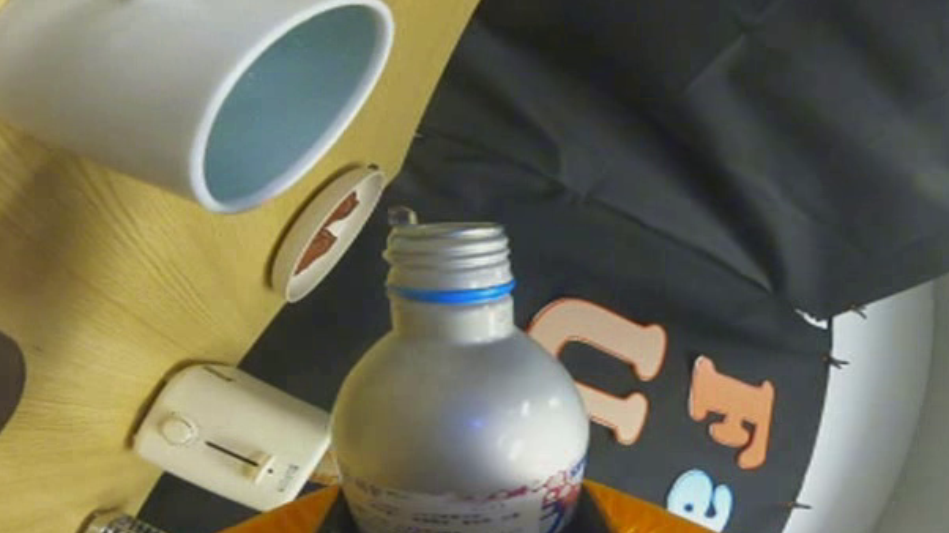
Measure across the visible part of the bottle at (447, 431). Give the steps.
True size ~ 6.0 cm
Edge pixels: (333, 409), (585, 459)
Apparent size = sqrt((585 - 333)**2 + (459 - 409)**2) = 257 px
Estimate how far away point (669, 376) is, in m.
0.95
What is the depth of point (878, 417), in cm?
124.1
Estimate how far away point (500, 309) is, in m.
0.11
